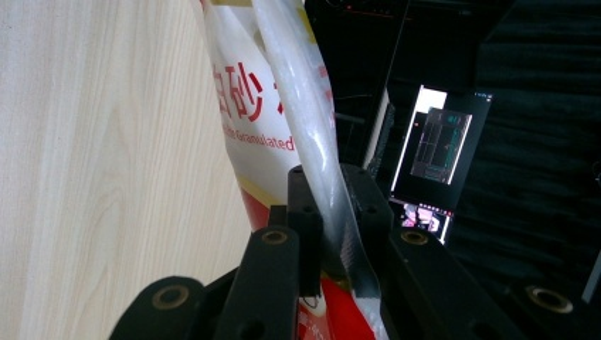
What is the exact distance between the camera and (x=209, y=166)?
425 mm

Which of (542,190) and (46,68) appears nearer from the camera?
(46,68)

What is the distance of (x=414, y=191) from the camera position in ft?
5.210

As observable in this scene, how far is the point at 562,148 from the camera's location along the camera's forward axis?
165.6cm

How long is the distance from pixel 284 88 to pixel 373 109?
1.162m

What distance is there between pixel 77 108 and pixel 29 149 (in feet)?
0.143

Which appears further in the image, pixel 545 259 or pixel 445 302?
pixel 545 259

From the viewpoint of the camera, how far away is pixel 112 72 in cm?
25.6

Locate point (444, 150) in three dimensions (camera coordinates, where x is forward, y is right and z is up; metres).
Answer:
(1.522, 0.715, 0.093)

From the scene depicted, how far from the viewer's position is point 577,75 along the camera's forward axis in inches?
63.00

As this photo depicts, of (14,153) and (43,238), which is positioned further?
(43,238)

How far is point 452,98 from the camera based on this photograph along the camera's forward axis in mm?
1458

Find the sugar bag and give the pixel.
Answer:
[277, 128]

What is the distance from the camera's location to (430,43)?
1526 mm

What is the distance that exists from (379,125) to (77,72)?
4.129 ft

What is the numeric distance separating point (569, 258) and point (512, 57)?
3.773 ft

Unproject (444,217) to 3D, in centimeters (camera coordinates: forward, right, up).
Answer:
(155.2, 72.9, -24.2)

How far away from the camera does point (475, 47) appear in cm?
148.9
